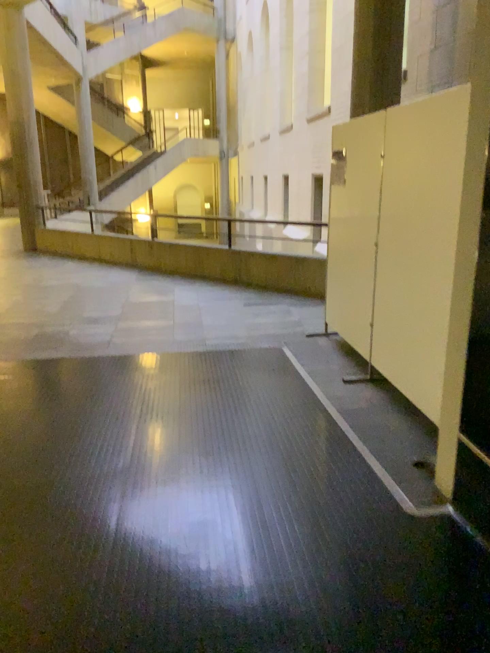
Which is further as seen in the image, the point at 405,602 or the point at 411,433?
the point at 411,433

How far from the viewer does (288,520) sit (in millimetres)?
2195

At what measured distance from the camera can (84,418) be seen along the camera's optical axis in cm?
323

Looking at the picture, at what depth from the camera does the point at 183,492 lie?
241 centimetres

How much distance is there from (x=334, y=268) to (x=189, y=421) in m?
2.21

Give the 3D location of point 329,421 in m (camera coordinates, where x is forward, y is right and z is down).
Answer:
(3.19, 0.50, 0.60)

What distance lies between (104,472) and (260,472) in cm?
75

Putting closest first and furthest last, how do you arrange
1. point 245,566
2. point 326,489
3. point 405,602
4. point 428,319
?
1. point 405,602
2. point 245,566
3. point 326,489
4. point 428,319

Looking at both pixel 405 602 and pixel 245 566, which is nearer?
pixel 405 602

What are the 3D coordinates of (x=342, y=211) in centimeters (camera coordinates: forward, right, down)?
(457, 83, -91)

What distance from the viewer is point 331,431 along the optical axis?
305 cm

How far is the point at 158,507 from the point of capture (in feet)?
7.51

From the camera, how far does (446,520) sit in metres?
2.17

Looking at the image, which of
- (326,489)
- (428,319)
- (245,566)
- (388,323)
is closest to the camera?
(245,566)

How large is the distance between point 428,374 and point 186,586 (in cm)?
194

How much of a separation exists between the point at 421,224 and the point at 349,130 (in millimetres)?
1581

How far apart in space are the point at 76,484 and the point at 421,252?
89.0 inches

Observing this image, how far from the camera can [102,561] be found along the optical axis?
6.38 ft

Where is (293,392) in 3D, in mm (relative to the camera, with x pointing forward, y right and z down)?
(3705, 339, 504)

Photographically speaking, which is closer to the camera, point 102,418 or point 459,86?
point 459,86

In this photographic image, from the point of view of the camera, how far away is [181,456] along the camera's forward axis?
2.76 meters

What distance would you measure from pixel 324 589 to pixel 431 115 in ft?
7.96

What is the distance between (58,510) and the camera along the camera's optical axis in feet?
7.46
